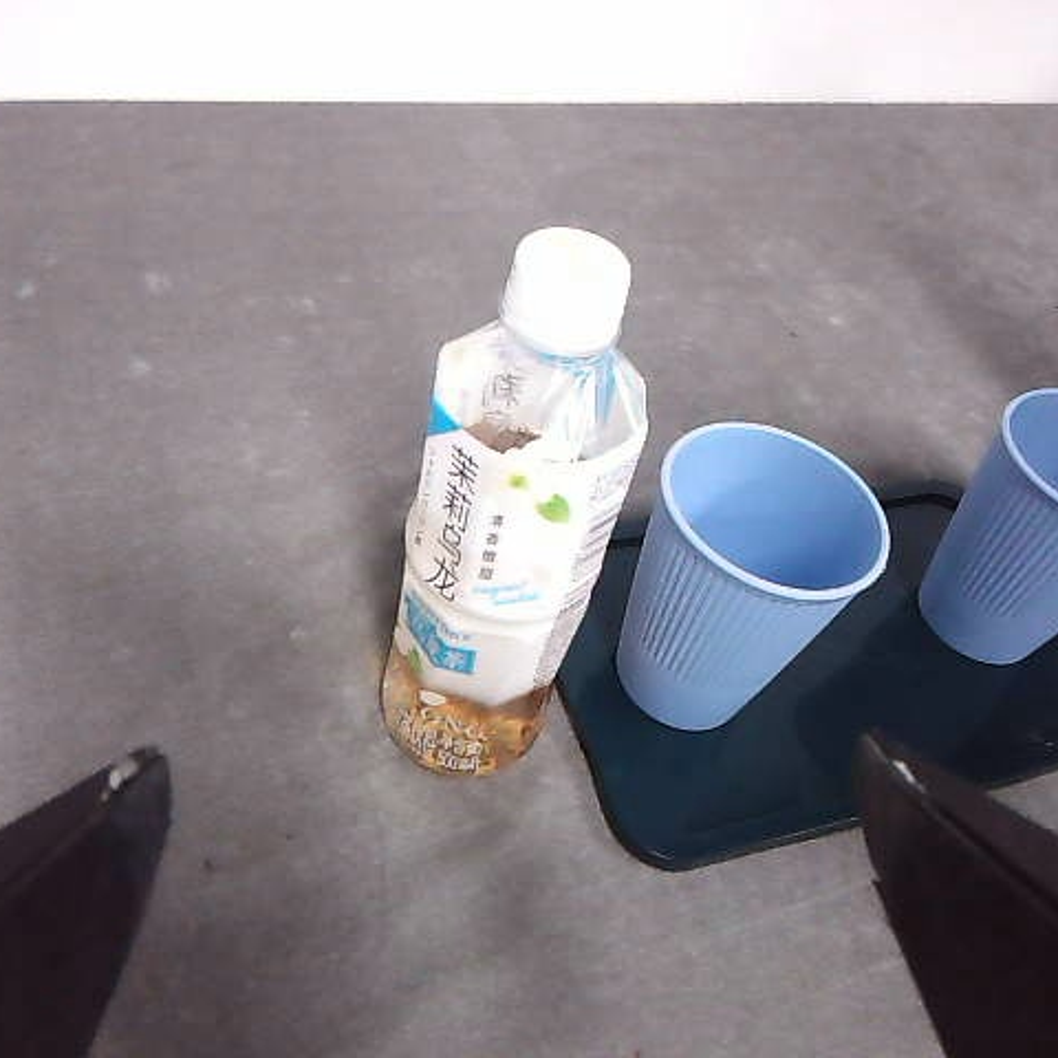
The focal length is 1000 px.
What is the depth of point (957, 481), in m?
0.552
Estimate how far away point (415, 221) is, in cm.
60.9
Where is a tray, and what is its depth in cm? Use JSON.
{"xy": [785, 796], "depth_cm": 39.5}
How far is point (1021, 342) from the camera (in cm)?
65.7
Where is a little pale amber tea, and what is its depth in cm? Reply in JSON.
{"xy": [510, 554], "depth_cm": 28.4}
